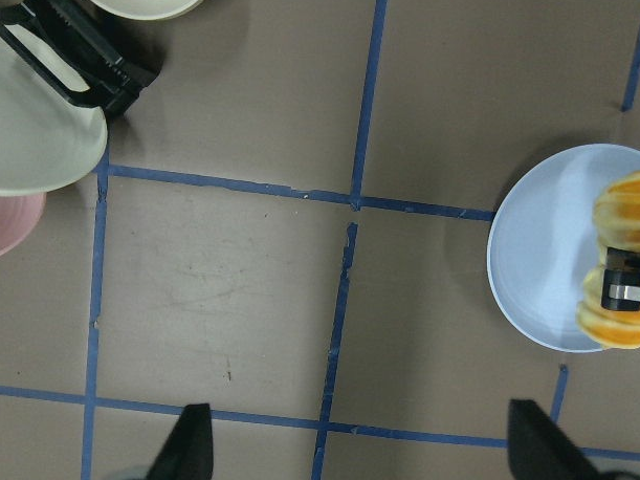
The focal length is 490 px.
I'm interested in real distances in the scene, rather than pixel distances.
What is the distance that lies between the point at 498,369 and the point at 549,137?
24.1 centimetres

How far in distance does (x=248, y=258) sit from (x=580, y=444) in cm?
41.6

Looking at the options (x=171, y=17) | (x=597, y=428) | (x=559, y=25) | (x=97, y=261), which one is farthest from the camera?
(x=597, y=428)

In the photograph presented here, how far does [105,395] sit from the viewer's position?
0.514 metres

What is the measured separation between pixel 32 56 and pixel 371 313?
37.4 centimetres

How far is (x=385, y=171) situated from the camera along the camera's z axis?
467 mm

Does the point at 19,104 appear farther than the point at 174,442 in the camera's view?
Yes

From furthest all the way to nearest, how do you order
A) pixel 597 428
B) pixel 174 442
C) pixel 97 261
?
1. pixel 597 428
2. pixel 97 261
3. pixel 174 442

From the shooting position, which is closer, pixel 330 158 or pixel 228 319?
pixel 330 158

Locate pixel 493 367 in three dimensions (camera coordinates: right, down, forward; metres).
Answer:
(0.183, 0.134, 0.515)

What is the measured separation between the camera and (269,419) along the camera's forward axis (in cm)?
52.1

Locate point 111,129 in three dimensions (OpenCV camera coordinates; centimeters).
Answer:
(-19.5, -10.3, 45.8)

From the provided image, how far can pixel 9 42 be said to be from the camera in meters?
0.383

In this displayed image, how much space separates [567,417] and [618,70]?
0.358 metres

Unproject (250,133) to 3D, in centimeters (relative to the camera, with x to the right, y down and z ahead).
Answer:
(-6.5, -10.0, 45.9)

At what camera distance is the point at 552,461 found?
0.366 feet

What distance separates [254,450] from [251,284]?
18.7 cm

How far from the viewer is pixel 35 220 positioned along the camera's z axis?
0.406 metres

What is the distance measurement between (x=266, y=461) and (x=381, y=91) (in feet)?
1.325

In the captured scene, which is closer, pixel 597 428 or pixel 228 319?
pixel 228 319

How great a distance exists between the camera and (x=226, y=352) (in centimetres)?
50.6

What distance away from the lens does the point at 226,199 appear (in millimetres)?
472

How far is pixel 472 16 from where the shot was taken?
0.437 meters
